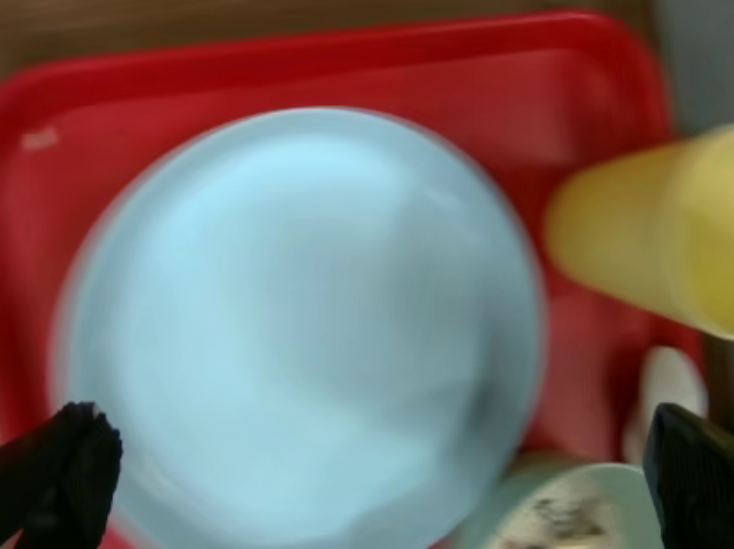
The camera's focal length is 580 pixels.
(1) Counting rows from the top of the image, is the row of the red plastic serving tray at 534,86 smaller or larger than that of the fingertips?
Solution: The row number is smaller for the red plastic serving tray at 534,86.
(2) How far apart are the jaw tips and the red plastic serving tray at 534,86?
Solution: Distance is 212 mm.
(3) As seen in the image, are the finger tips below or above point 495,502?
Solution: The finger tips appear above point 495,502 in the image.
